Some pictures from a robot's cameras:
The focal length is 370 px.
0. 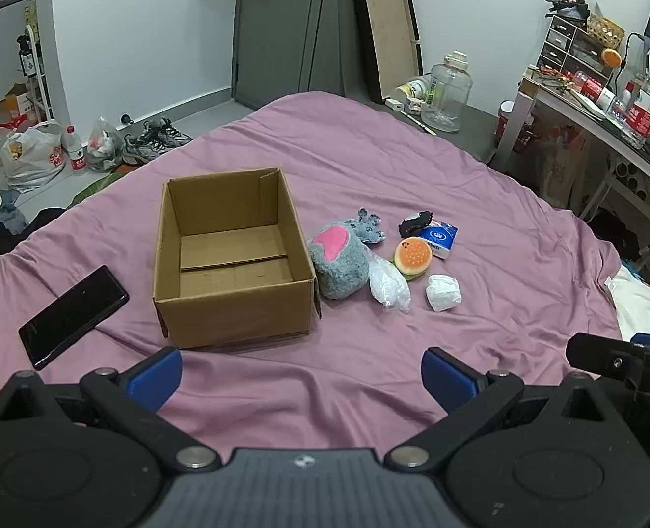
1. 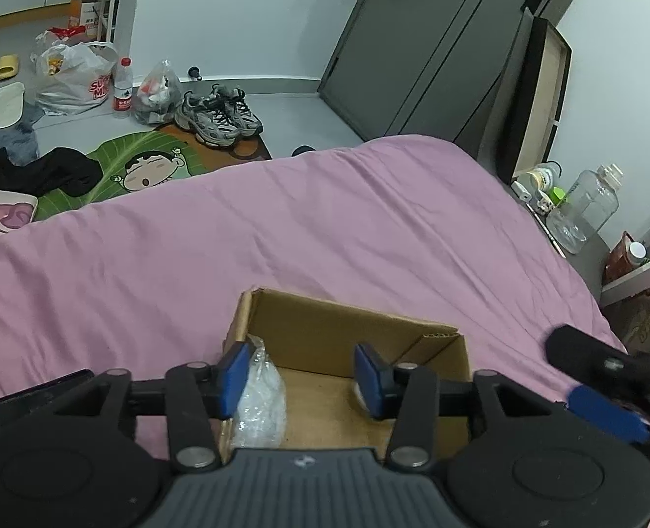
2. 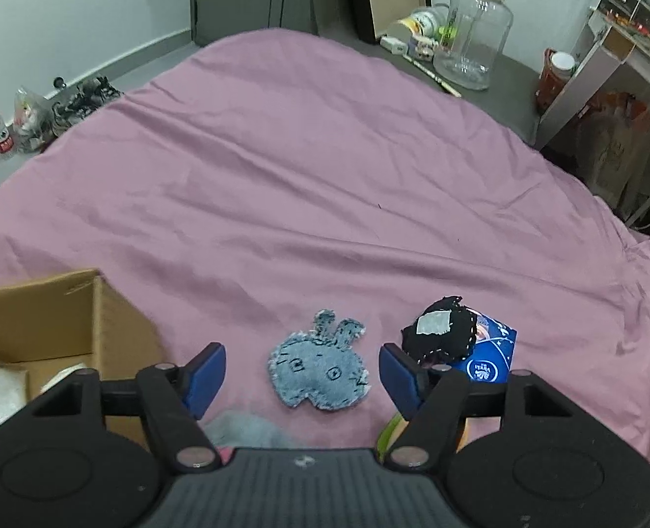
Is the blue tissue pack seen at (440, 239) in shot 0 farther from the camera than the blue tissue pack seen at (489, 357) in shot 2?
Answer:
yep
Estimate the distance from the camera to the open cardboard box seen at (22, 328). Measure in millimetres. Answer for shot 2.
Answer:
169
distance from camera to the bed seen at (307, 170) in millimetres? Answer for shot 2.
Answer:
338
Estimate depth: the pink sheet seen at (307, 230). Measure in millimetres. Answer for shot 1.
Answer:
376
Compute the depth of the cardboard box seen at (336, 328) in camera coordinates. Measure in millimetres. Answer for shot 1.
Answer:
236
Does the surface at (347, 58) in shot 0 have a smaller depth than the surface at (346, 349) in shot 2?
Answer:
nope
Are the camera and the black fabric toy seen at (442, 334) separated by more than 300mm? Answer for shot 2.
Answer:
nope
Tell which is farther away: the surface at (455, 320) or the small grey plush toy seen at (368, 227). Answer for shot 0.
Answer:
small grey plush toy seen at (368, 227)
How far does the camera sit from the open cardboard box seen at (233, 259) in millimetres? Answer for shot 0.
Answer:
464
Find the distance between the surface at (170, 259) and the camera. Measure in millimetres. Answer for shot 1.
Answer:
299
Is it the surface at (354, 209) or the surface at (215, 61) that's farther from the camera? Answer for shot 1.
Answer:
surface at (215, 61)
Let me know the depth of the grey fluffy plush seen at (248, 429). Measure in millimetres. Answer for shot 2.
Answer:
158
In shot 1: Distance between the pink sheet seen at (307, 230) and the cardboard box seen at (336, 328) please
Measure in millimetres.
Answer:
162
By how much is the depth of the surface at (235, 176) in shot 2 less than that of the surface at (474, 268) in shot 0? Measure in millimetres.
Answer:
185
